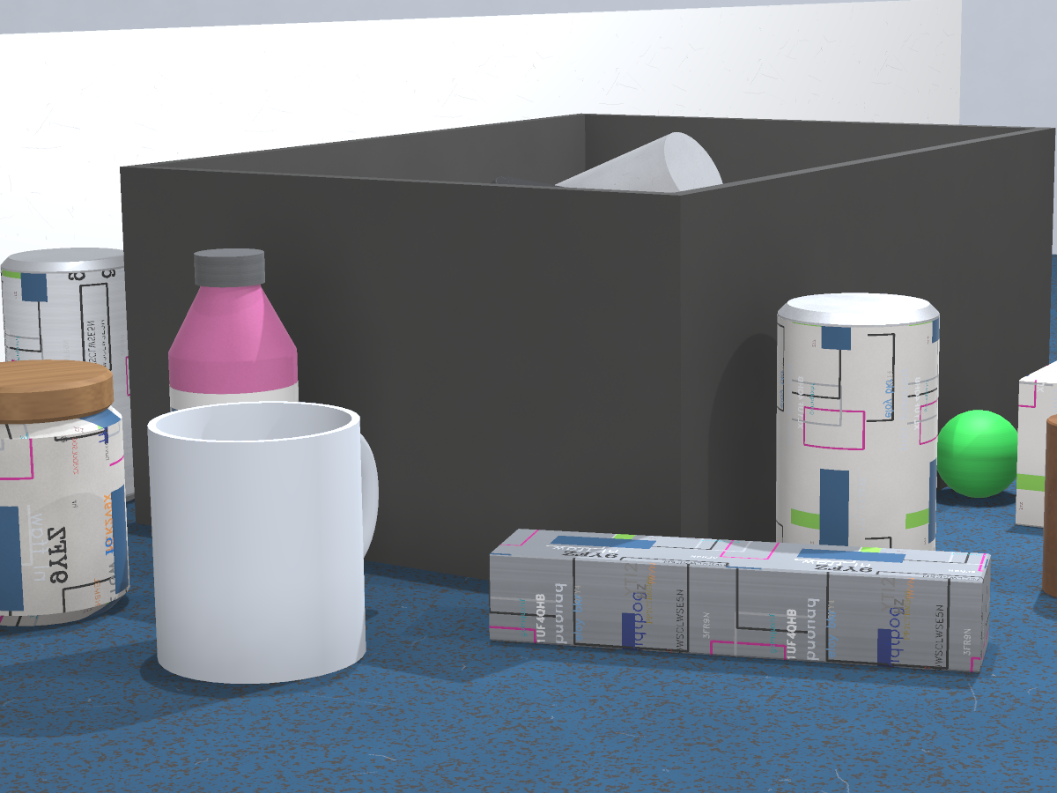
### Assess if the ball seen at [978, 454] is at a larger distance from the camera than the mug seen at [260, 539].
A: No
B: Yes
B: Yes

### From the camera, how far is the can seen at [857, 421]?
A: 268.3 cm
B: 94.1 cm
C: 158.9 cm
B: 94.1 cm

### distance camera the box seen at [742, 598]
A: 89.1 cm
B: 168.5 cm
A: 89.1 cm

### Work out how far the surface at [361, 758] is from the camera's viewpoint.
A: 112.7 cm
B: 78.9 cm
B: 78.9 cm

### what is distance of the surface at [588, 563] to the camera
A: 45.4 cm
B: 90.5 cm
B: 90.5 cm

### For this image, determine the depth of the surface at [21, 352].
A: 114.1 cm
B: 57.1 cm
A: 114.1 cm

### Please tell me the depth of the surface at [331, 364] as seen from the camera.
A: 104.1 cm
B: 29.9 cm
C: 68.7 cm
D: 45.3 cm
A: 104.1 cm

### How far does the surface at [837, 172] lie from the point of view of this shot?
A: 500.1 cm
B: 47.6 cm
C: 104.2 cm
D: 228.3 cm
C: 104.2 cm

